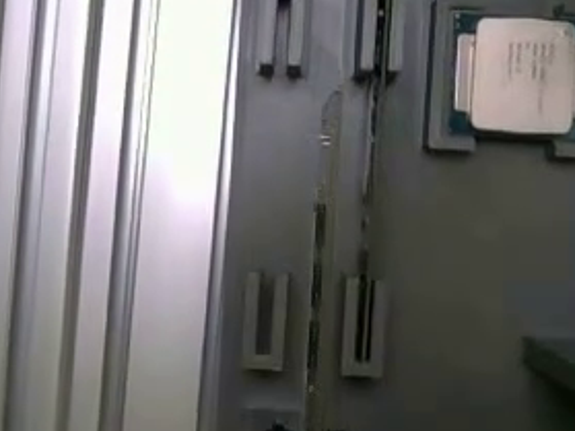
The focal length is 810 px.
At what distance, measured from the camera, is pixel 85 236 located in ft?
1.05

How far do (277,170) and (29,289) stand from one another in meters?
0.11

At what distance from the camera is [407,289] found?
315 millimetres

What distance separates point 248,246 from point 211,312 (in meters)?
0.03

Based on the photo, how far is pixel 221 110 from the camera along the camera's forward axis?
32.0cm

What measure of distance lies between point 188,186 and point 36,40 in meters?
0.09

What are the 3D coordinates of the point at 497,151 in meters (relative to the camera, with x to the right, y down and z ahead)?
(0.080, -0.024, 0.315)

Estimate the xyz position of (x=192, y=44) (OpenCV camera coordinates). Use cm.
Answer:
(-3.8, -6.7, 32.0)

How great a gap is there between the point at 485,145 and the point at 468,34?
0.04 metres

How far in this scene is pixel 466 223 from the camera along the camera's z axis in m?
0.32

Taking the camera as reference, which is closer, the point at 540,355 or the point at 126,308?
the point at 540,355

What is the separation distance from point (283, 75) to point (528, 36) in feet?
0.30

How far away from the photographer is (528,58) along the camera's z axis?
0.991ft

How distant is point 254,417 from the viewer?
1.013ft

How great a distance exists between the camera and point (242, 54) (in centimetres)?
31.6

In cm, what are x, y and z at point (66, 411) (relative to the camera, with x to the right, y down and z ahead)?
(-8.9, 7.9, 32.1)

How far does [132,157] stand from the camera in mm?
323

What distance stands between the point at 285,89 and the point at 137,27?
0.07 metres

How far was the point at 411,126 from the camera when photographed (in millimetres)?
314
